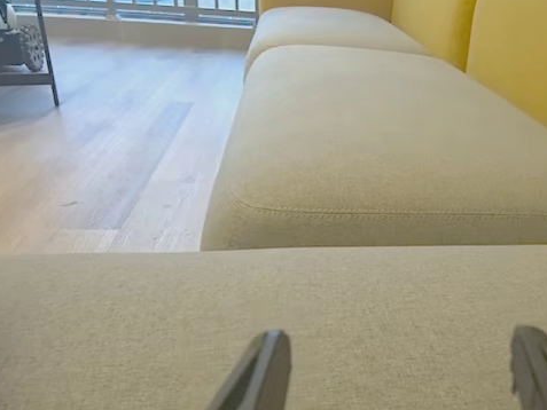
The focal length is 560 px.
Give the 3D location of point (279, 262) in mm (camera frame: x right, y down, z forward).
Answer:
(5, 44, 433)

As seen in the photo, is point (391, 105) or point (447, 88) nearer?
point (391, 105)

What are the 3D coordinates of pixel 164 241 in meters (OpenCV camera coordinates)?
(-0.237, 0.085, 1.341)

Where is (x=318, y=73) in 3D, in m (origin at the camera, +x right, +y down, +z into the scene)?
(0.094, -0.259, 1.178)

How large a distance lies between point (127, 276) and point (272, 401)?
343 millimetres

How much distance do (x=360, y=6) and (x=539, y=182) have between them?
2.337 meters

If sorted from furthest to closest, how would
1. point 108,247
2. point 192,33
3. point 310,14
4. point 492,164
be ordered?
1. point 192,33
2. point 310,14
3. point 108,247
4. point 492,164

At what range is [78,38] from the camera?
390.9 centimetres

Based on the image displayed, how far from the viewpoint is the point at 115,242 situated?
4.407ft

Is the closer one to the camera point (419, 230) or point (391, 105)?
point (419, 230)

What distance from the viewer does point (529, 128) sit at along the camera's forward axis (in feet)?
2.956

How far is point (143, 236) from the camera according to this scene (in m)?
1.365

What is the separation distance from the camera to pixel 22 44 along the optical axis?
9.114 ft

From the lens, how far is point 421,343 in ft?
1.030

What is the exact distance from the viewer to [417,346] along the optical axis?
31.2 cm

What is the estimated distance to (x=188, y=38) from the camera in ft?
12.718

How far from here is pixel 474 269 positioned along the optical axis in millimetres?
407

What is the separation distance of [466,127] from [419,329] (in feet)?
1.984

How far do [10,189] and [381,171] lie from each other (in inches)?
48.09

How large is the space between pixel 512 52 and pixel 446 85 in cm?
23.7

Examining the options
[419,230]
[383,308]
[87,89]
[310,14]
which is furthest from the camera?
[87,89]

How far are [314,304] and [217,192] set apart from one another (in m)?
0.375

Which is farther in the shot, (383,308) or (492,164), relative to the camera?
(492,164)
